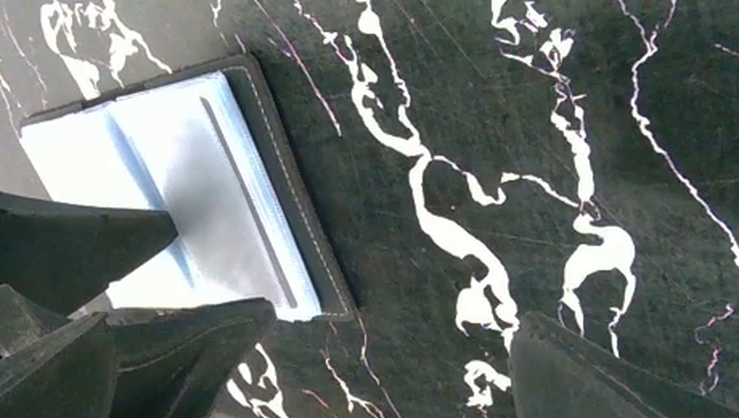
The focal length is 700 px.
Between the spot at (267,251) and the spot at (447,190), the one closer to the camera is the spot at (447,190).
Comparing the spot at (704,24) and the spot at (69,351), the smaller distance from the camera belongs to the spot at (69,351).
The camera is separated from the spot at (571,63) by eighteen centimetres.
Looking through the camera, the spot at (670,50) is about sixteen centimetres away.
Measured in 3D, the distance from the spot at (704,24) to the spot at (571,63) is three centimetres.
